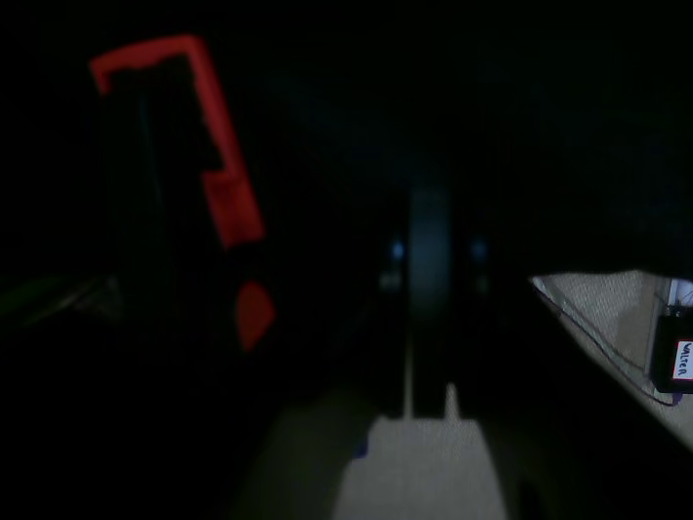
How far is the spot at pixel <683, 341> from me, looking through this camera in inches?
31 inches
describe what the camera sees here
A very dark, blurry close-up with a red-edged dark object at the left, dark shapes across the middle, and a patch of greyish surface at the right with a thin cable and a black item carrying a white label.
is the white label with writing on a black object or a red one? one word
Black
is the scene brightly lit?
No, it's very dark
